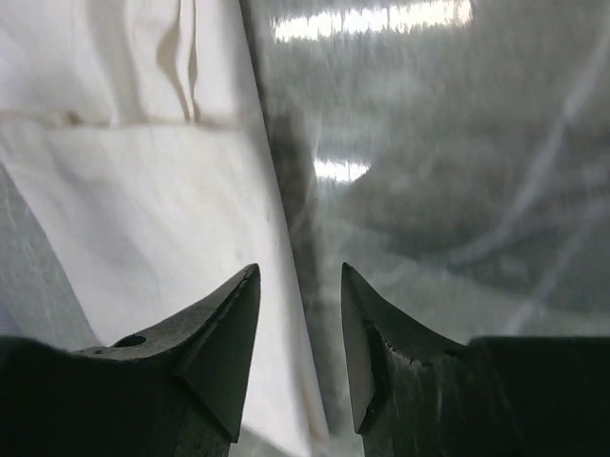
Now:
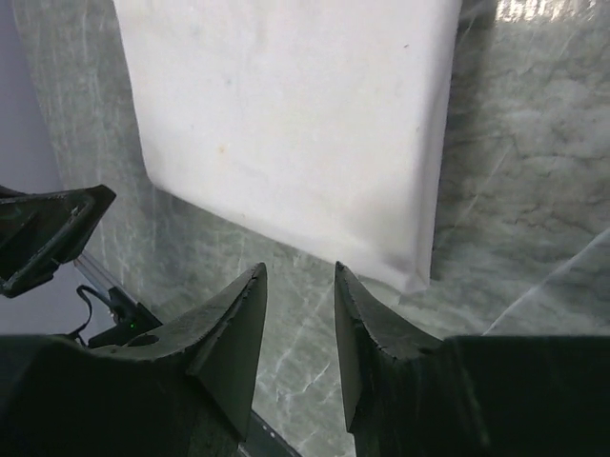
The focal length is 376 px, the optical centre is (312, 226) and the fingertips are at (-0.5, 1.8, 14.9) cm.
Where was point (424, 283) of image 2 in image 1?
[324, 443]
